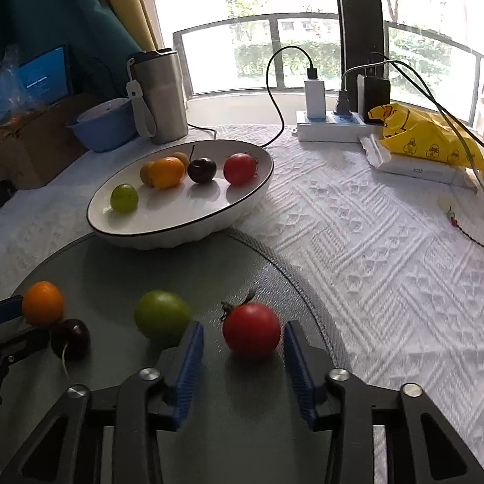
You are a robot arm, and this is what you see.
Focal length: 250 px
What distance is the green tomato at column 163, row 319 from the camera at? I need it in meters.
about 0.116m
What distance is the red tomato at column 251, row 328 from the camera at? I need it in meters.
about 0.110m
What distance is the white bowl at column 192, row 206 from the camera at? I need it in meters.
about 0.214m
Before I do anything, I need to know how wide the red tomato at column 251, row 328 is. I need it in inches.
about 1.1in
